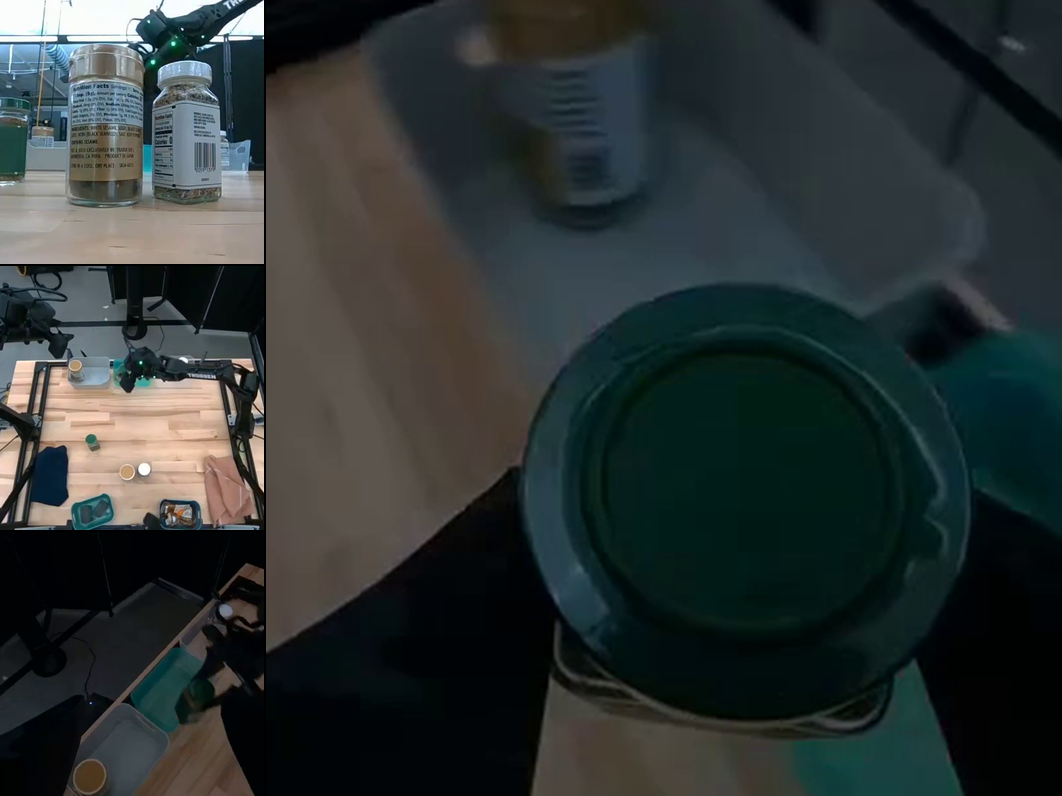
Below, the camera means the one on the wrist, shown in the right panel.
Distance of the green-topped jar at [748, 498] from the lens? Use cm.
8 cm
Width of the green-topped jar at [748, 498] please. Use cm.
4 cm
